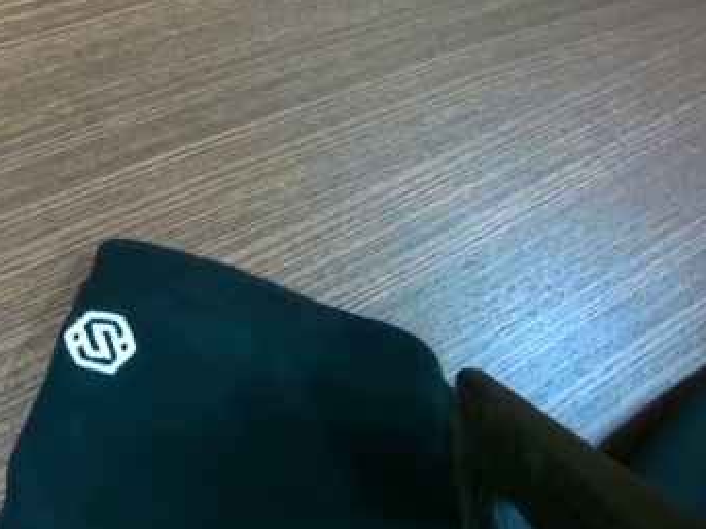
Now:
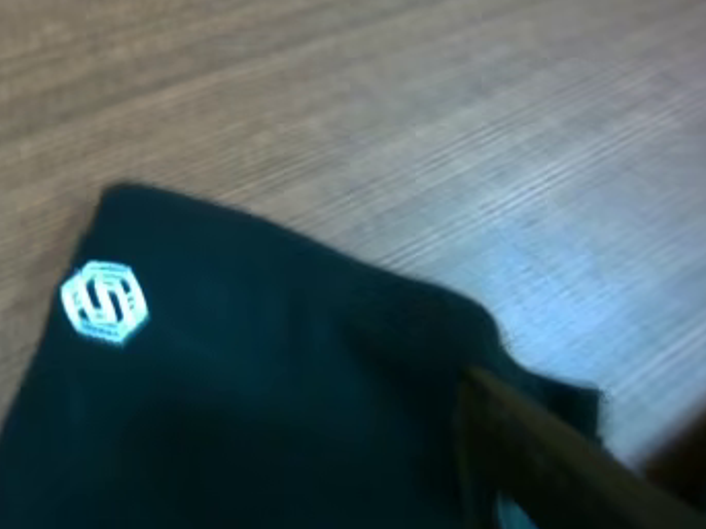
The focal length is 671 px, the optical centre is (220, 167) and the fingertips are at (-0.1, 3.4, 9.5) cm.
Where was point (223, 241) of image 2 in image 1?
[200, 287]
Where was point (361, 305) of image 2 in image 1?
[319, 339]
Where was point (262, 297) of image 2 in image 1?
[232, 334]
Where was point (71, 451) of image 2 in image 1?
[72, 465]
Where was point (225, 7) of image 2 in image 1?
[205, 79]
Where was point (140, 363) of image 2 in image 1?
[132, 391]
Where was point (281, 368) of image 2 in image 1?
[248, 395]
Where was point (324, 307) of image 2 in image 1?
[288, 341]
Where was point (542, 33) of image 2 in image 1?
[487, 96]
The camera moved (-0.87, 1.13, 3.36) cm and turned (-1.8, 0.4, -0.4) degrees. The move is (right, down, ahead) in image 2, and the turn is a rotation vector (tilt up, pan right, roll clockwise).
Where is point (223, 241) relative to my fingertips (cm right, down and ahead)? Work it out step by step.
In image 1: (200, 287)
Lens distortion: small
Corrected for the turn = (200, 287) rotated by (1.8, -0.4, 0.4) degrees = (195, 265)
Disparity in x = 195 − 223 = -28 px
Pixels from centre = 195 − 220 = -25 px
Depth = (focal length × move right − pixels from centre × move ahead) / disparity = (671 × (-0.87) − (-25) × 3.36) / (-28) = (-583.77 − (-84)) / (-28) = -499.77 / (-28) = 17.8 cm
Right of the camera = (x − centre x) × depth / focal length = (223 − 220) × 17.8 / 671 = 0.1 cm
Down from the camera = (y − centre y) × depth / focal length = (241 − 167) × 17.8 / 671 = 2.0 cm
Offset = (right, down, depth) − fingertips = (0.1, 2.0, 17.8) − (-0.1, 3.4, 9.5) = (0.2, -1.4, 8.3) cm
Would closing now pinch that exact spot? no
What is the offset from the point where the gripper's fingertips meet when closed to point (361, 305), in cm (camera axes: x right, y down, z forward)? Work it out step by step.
In image 1: (319, 339)
Lens distortion: small
Corrected for the turn = (319, 339) rotated by (1.8, -0.4, 0.4) degrees = (312, 317)
Disparity in x = 312 − 361 = -49 px
Pixels from centre = 312 − 220 = 92 px
Depth = (focal length × move right − pixels from centre × move ahead) / disparity = (671 × (-0.87) − 92 × 3.36) / (-49) = (-583.77 − 309.12) / (-49) = -892.89 / (-49) = 18.2 cm
Right of the camera = (x − centre x) × depth / focal length = (361 − 220) × 18.2 / 671 = 3.8 cm
Down from the camera = (y − centre y) × depth / focal length = (305 − 167) × 18.2 / 671 = 3.7 cm
Offset = (right, down, depth) − fingertips = (3.8, 3.7, 18.2) − (-0.1, 3.4, 9.5) = (3.9, 0.3, 8.7) cm
Would closing now pinch that exact spot? no
